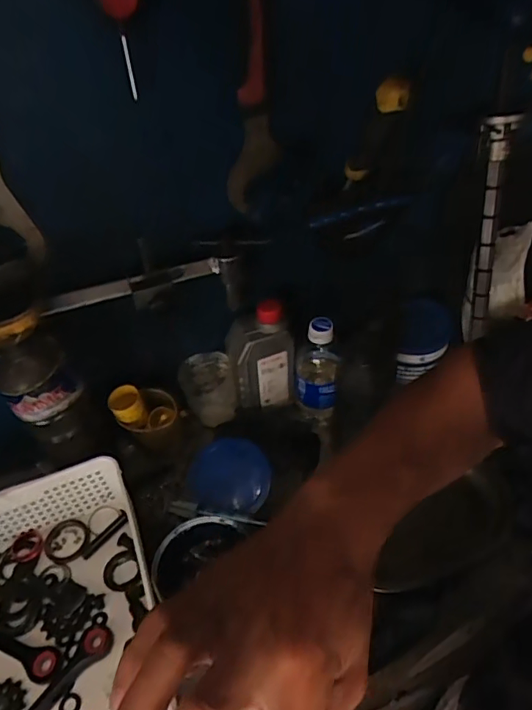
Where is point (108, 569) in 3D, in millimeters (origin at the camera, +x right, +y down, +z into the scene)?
(-173, 235, 574)

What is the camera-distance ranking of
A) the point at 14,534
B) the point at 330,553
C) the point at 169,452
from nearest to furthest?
the point at 330,553 → the point at 14,534 → the point at 169,452

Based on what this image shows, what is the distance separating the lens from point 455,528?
1.929ft

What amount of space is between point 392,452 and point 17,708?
43.4 centimetres

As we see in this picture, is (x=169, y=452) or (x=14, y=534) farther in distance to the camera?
(x=169, y=452)

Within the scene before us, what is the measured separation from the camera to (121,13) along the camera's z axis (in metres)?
0.414

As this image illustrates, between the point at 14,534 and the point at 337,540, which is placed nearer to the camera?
the point at 337,540

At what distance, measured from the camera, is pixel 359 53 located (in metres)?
0.380

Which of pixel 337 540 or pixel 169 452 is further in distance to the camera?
pixel 169 452

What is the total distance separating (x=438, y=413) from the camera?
37.7 centimetres

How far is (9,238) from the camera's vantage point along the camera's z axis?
0.499m

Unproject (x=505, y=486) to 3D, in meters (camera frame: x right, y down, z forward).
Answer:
(0.266, 0.145, 0.580)

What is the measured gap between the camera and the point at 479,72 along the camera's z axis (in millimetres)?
525

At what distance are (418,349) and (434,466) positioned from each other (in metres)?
0.344

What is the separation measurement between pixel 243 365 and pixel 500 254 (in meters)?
0.380

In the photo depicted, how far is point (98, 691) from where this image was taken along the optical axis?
19.28 inches

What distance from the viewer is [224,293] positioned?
611 millimetres

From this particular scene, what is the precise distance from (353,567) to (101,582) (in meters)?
0.383

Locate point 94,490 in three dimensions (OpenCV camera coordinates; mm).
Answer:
(-202, 160, 617)

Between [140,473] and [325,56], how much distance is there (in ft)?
1.727

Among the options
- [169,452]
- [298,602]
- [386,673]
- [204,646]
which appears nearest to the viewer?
[204,646]

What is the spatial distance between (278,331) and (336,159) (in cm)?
22.6

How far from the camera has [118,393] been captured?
25.51 inches
